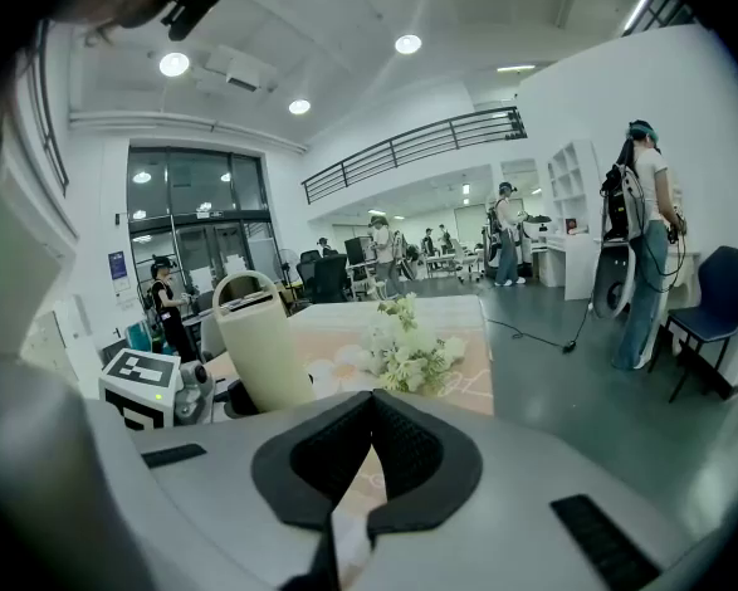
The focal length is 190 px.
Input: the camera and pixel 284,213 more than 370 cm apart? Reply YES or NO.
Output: YES
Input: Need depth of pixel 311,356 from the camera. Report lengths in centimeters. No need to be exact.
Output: 42
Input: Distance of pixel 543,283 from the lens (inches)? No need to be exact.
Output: 92
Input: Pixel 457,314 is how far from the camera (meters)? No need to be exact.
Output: 0.46
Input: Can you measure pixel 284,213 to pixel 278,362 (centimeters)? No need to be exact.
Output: 589
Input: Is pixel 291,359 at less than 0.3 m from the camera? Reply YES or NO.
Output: YES
